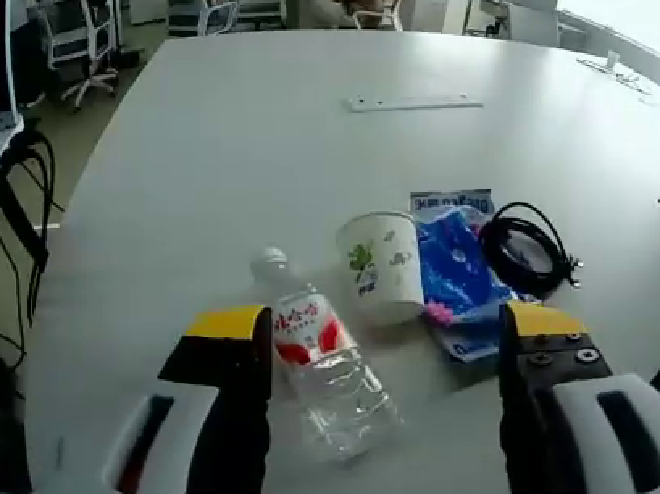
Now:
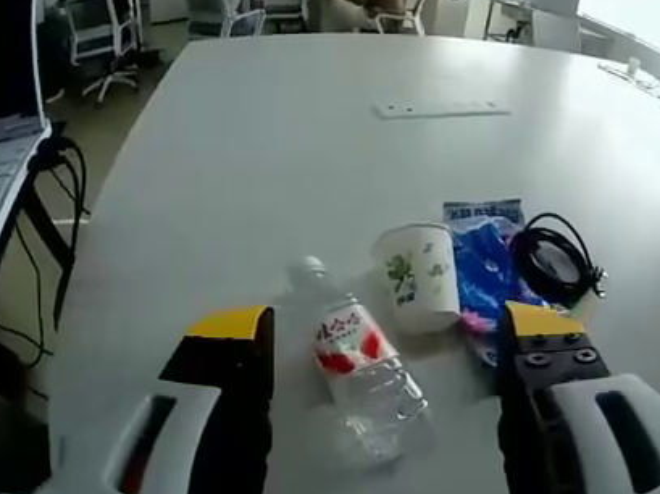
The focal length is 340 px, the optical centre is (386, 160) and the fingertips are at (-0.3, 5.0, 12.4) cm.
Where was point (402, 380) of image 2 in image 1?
[361, 372]
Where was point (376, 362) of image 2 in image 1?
[334, 353]
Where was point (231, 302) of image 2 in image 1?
[211, 300]
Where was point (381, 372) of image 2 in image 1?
[341, 364]
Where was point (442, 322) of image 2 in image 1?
[406, 312]
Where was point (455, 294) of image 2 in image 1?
[419, 284]
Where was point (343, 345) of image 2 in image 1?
[300, 336]
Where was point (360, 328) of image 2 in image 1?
[318, 318]
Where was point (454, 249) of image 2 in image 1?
[418, 238]
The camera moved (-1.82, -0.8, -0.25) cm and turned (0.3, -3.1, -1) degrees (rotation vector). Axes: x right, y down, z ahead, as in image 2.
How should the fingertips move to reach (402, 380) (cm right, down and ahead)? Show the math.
Match in image 1: (361, 372)
Lens distortion: too large to triangulate
Depth ≈ 18.3 cm
Right of the camera ≈ 1.0 cm
Down from the camera ≈ 13.9 cm
Offset = (right, down, depth) - fingertips = (1.0, 13.9, 18.3) - (-0.3, 5.0, 12.4) = (1.3, 8.9, 5.9) cm
Would closing now pinch that exact spot? no
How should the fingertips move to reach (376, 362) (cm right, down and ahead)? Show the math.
Match in image 1: (334, 353)
Lens distortion: too large to triangulate
Depth ≈ 19.0 cm
Right of the camera ≈ -0.6 cm
Down from the camera ≈ 12.9 cm
Offset = (right, down, depth) - fingertips = (-0.6, 12.9, 19.0) - (-0.3, 5.0, 12.4) = (-0.3, 7.9, 6.6) cm
Would closing now pinch that exact spot? no
